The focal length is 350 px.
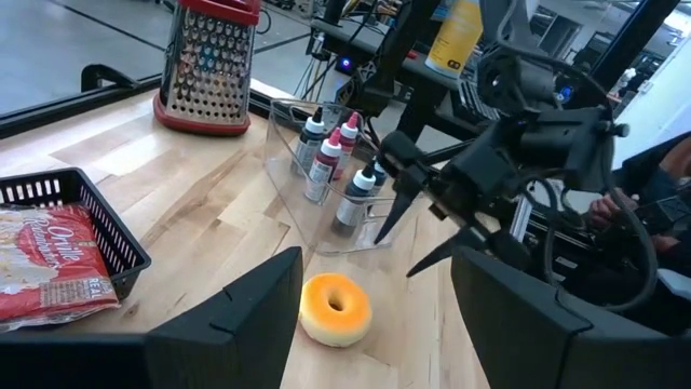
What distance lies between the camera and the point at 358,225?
459mm

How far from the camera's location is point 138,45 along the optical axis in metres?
2.933

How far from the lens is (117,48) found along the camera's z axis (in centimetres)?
276.2

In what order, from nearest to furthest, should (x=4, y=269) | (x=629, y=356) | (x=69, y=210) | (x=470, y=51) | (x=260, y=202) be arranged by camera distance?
(x=629, y=356)
(x=4, y=269)
(x=69, y=210)
(x=260, y=202)
(x=470, y=51)

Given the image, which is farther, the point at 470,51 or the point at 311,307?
the point at 470,51

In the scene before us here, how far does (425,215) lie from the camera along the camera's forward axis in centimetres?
63.2

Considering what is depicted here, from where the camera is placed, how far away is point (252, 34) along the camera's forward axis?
536 mm

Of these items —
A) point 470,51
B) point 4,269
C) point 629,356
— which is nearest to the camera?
point 629,356

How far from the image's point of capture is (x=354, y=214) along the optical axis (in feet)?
1.467

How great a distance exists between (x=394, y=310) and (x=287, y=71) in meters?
3.319

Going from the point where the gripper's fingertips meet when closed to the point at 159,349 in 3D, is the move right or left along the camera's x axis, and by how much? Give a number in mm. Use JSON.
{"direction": "left", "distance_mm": 31}

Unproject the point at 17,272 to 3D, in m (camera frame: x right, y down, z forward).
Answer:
(-0.220, 0.050, 0.230)

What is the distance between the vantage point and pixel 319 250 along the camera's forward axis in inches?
18.16

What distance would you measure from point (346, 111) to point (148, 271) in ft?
1.339

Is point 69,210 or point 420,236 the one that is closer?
point 69,210

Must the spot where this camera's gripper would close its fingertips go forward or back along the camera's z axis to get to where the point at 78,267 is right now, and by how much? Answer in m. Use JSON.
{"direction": "forward", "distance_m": 0.145}

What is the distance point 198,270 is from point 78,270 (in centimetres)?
12.8

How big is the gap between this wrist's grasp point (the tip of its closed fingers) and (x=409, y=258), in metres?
0.421

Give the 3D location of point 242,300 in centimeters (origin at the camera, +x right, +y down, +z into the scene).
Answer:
(-2.1, 2.0, 6.9)

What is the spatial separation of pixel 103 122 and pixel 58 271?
0.356 m

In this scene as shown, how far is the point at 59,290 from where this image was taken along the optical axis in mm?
230

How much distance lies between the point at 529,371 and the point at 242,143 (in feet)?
1.958

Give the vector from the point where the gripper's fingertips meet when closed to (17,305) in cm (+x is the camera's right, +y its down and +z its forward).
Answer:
(-21.1, 4.6, 10.1)

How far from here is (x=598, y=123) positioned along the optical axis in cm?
30.7

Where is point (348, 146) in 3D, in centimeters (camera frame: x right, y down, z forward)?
(-0.1, -7.7, 52.9)

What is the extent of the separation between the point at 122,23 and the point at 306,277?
12.637 ft

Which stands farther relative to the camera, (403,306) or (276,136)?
(276,136)
